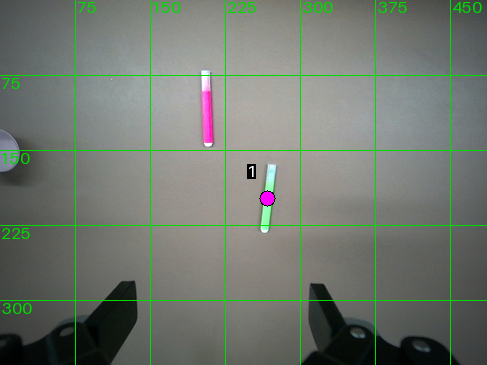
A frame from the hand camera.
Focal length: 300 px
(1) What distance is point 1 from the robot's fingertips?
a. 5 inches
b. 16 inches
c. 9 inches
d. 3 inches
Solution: b
